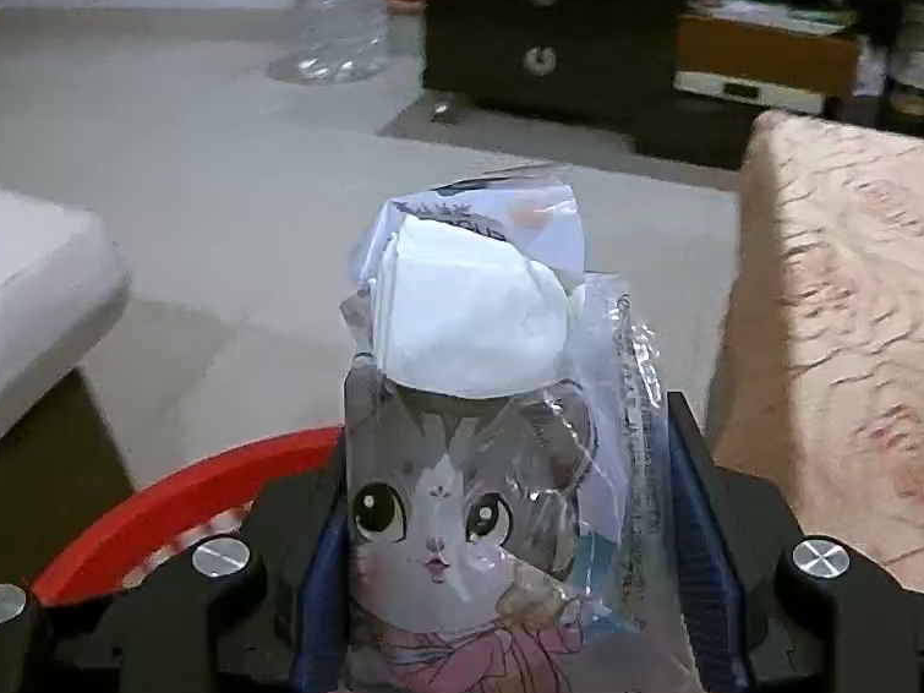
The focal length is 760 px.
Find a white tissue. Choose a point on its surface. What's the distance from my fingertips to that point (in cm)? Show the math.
Where the fingertips would meet: pixel (513, 431), depth ~ 13.1 cm
White tissue: pixel (469, 316), depth ~ 10.2 cm
Forward = object depth - fingertip depth = 10.2 - 13.1 = -2.9 cm
Right of the fingertips ~ -0.6 cm
Down from the fingertips ~ -2.4 cm
Straight-line distance = sqrt(forward**2 + right**2 + down**2) = sqrt((-2.9)**2 + (-0.6)**2 + (-2.4)**2) = 3.8 cm
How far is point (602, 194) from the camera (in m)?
1.352
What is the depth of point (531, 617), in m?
0.084
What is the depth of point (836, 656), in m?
0.061
